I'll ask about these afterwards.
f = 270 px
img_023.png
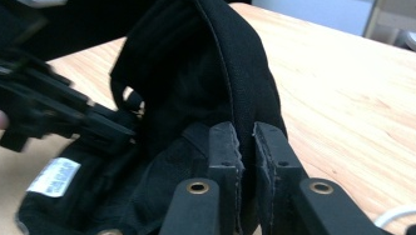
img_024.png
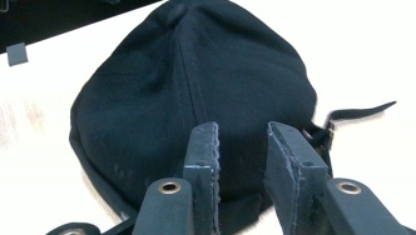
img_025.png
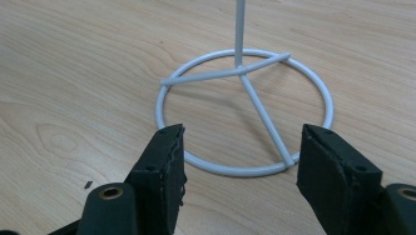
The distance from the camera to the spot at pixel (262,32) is 11.2 inches.
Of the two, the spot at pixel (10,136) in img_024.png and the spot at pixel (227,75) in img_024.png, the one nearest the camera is the spot at pixel (227,75) in img_024.png.
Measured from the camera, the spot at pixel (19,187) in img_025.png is 7.0 inches away.
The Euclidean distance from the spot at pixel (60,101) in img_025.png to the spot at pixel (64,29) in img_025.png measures 5.0 inches.
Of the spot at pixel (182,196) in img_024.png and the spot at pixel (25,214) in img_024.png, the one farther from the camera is the spot at pixel (25,214) in img_024.png.
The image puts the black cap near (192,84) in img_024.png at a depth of 6.0 inches.
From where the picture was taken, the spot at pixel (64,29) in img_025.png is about 12.4 inches away.
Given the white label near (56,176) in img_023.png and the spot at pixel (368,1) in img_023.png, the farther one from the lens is the spot at pixel (368,1) in img_023.png.
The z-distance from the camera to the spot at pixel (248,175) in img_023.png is 3.7 inches.
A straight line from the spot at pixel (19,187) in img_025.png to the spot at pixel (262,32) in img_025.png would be 9.7 inches long.
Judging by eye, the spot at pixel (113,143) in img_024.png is 6.6 inches from the camera.
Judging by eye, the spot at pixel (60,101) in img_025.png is 9.1 inches from the camera.
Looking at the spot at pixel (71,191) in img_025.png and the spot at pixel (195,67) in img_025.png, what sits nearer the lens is the spot at pixel (71,191) in img_025.png.
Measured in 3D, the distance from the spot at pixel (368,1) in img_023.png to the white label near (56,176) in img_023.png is 56.5 inches.
